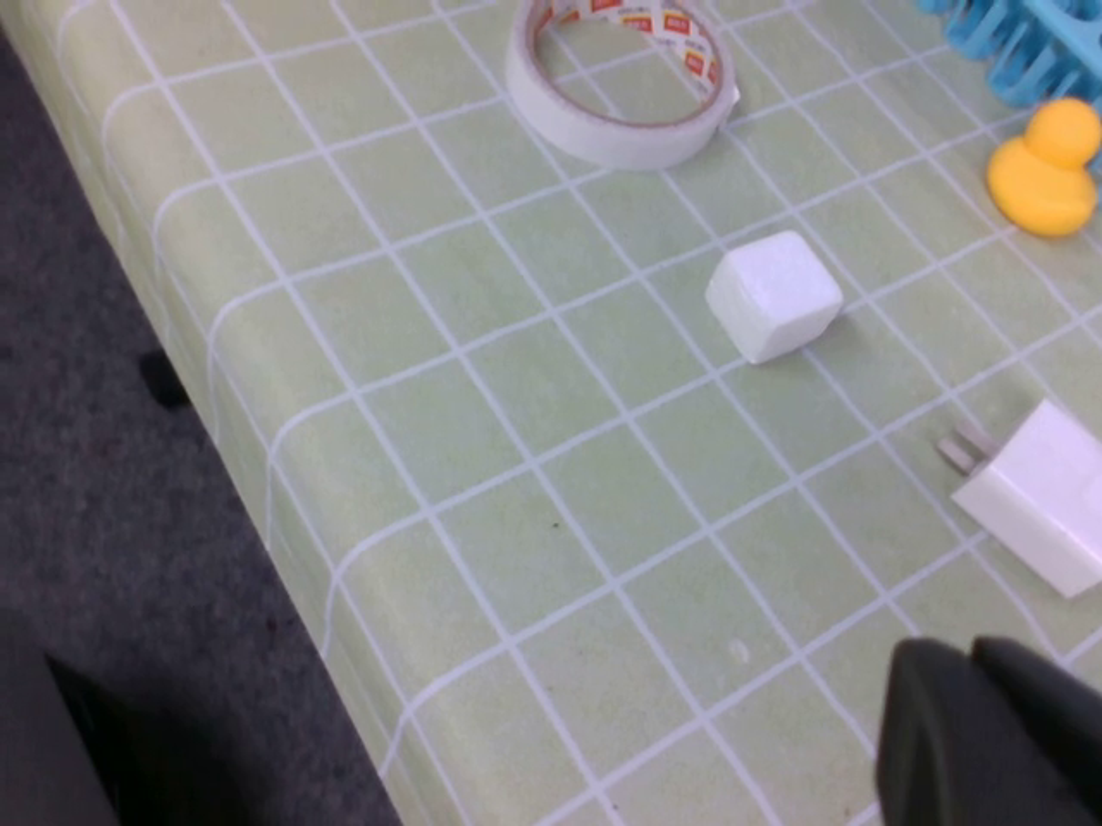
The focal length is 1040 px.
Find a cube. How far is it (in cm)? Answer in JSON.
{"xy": [770, 293], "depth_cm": 37.2}
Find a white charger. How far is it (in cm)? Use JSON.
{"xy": [1030, 489], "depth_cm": 35.3}
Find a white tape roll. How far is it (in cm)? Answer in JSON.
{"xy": [598, 138], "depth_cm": 41.3}
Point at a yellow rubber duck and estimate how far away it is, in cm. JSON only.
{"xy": [1042, 188], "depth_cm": 44.5}
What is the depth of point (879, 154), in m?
0.46
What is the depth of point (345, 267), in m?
0.37
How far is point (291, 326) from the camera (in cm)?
35.5
